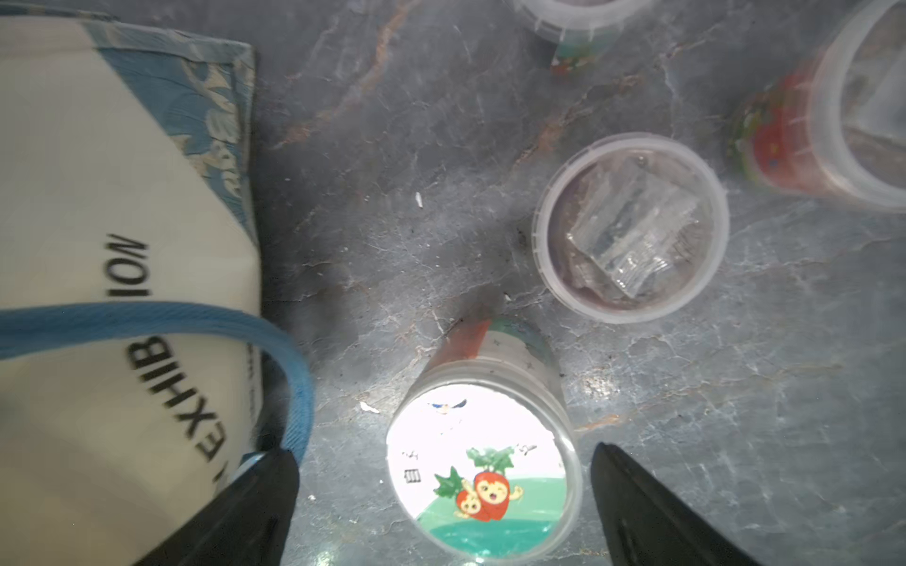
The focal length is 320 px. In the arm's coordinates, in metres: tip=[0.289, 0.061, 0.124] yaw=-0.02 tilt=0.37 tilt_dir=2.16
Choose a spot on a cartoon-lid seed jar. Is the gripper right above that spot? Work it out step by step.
Cartoon-lid seed jar: pixel (483, 470)
Where the gripper would land: (463, 403)
Error right in the image ≈ 0.009 m
Error up in the image ≈ -0.027 m
Image right, in the arm's axes = (cos(yaw), sin(yaw)) = (cos(-0.02), sin(-0.02)) = (1.000, -0.020)
Image up, in the arm's axes = (-sin(yaw), cos(yaw)) = (0.020, 1.000)
Move = error right * image right + error up * image up = 0.009 * (1.000, -0.020) + (-0.027) * (0.020, 1.000) = (0.008, -0.027) m
New position = tip + move = (0.289, 0.061) + (0.008, -0.027) = (0.297, 0.034) m
Distance to move = sqrt(0.008^2 + (-0.027)^2) = 0.028 m
Lined up (within 0.02 m)? 0.028 >= 0.02, so no
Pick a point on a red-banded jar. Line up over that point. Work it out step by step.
Red-banded jar: pixel (809, 122)
Where the gripper would land: (463, 403)
Error right in the image ≈ 0.114 m
Error up in the image ≈ 0.099 m
Image right, in the arm's axes = (cos(yaw), sin(yaw)) = (cos(-0.02), sin(-0.02)) = (1.000, -0.020)
Image up, in the arm's axes = (-sin(yaw), cos(yaw)) = (0.020, 1.000)
Move = error right * image right + error up * image up = 0.114 * (1.000, -0.020) + 0.099 * (0.020, 1.000) = (0.116, 0.097) m
New position = tip + move = (0.289, 0.061) + (0.116, 0.097) = (0.405, 0.158) m
Distance to move = sqrt(0.116^2 + 0.097^2) = 0.151 m
Lined up to begin with (within 0.02 m)? 0.151 >= 0.02, so no
